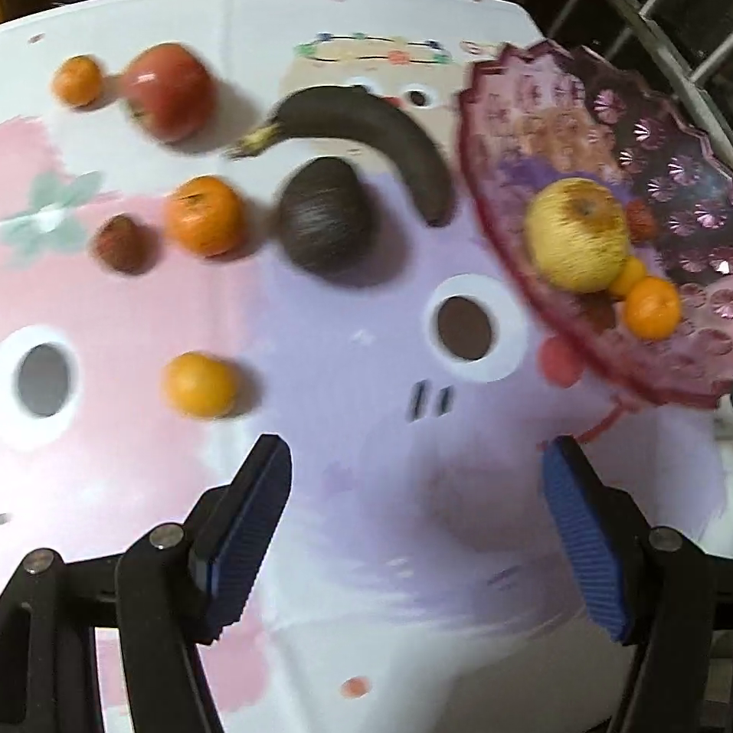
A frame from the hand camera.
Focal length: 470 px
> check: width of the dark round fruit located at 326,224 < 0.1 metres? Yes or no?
Yes.
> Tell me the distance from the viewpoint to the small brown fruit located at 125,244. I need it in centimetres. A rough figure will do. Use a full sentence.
The small brown fruit located at 125,244 appears at a camera distance of 22 centimetres.
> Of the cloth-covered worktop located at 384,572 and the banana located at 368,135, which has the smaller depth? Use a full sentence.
Of the two, the cloth-covered worktop located at 384,572 and the banana located at 368,135, the one nearest the camera is the cloth-covered worktop.
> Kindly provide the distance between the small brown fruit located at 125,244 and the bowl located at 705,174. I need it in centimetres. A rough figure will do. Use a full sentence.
Measured point to point, the small brown fruit located at 125,244 and the bowl located at 705,174 are 43 centimetres apart.
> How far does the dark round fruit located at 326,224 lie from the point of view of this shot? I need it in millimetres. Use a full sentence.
The dark round fruit located at 326,224 lies at roughly 222 millimetres from the camera.
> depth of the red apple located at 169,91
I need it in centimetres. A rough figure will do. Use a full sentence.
The distance from the camera to the red apple located at 169,91 is 22 centimetres.
